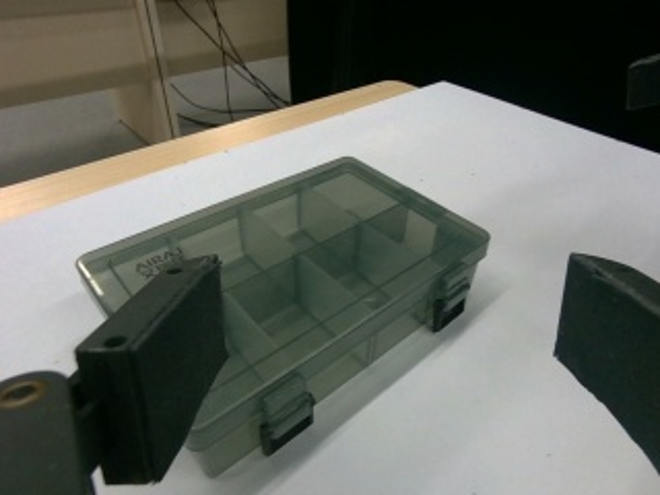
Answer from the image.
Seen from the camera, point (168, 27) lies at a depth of 1.430 m.
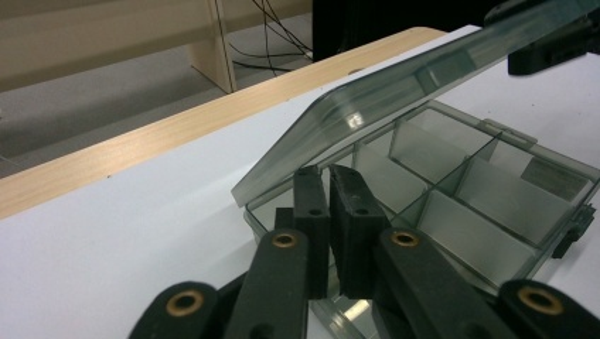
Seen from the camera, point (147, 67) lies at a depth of 2.074 m.
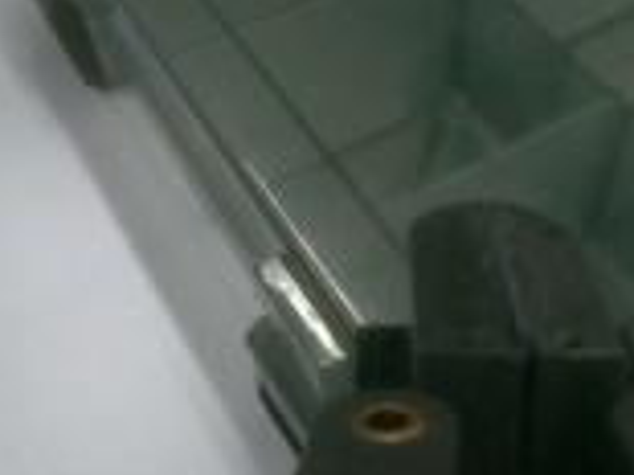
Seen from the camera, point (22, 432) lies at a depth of 0.167 m.
